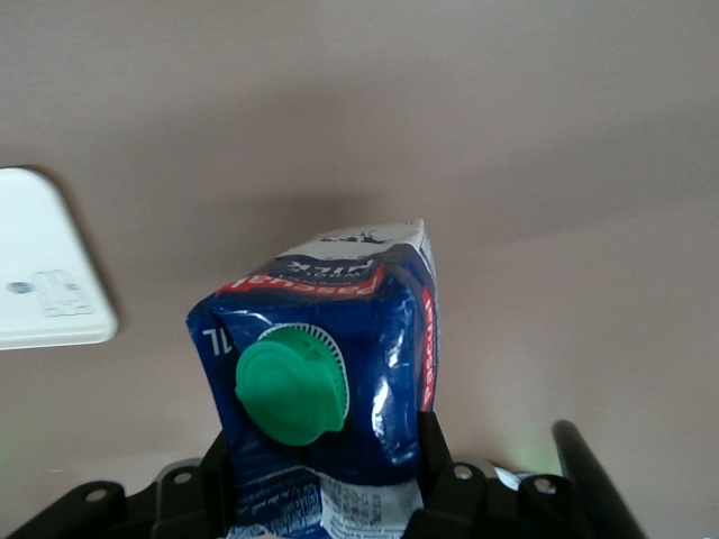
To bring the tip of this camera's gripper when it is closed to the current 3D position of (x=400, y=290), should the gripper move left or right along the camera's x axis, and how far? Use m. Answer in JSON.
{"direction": "right", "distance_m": 0.021}

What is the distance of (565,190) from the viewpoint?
0.423m

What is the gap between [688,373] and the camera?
20.64 inches

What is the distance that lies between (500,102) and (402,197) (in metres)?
0.123

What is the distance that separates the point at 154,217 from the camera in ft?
1.506

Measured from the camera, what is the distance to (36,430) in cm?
63.4

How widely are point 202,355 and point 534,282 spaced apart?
0.427 m

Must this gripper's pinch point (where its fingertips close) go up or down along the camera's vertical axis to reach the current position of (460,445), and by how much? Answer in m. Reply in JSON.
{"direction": "down", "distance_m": 0.183}

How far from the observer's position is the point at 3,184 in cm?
44.3

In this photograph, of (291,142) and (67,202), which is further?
(67,202)

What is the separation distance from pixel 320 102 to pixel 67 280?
35.8 cm

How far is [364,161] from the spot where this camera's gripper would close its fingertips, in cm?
30.5

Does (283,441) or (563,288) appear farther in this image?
(563,288)

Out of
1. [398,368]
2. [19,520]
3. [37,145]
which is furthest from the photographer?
[19,520]

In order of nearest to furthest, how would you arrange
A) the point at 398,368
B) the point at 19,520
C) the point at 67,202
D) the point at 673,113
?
the point at 398,368, the point at 673,113, the point at 67,202, the point at 19,520

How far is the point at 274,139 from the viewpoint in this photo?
0.413 m

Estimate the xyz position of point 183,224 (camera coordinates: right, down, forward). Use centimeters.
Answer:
(-19.0, -5.0, 46.1)

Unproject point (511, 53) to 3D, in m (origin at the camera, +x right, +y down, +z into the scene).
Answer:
(0.127, -0.186, 0.367)

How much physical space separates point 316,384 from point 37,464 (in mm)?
803

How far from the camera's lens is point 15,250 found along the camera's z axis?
0.481 metres

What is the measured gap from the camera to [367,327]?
0.105 meters

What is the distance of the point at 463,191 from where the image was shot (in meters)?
0.429

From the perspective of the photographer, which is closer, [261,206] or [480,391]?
[261,206]

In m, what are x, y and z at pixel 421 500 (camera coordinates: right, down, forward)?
(0.017, 0.065, 0.123)

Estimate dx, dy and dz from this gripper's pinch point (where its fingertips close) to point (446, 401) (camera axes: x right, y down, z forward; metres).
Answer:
(0.120, 0.110, 0.401)

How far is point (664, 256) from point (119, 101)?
56.4 centimetres

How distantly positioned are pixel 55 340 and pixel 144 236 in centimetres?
20.8
